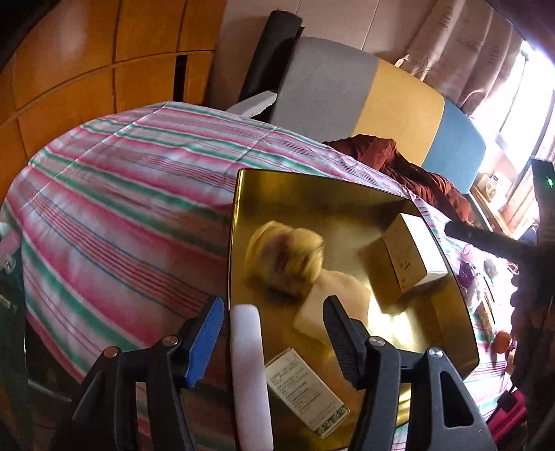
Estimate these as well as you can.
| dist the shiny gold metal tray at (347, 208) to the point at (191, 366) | 11.2 inches. |
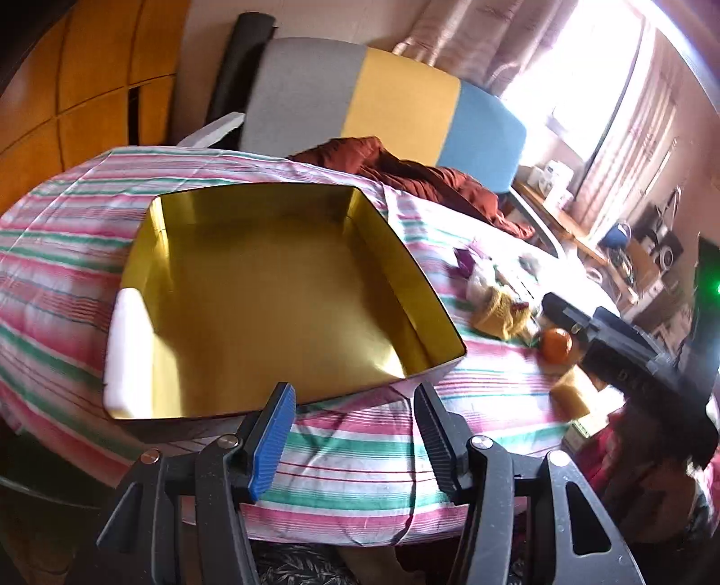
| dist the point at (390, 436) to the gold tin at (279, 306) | 5.9 inches. |
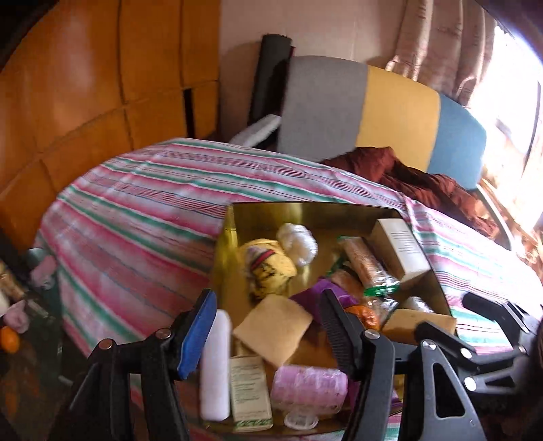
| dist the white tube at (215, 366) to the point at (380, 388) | 4.9 inches. |
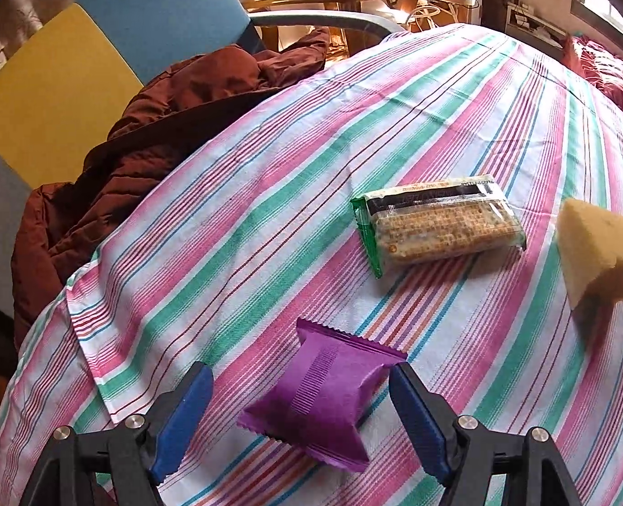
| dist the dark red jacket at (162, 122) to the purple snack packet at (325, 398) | 13.0 inches. |
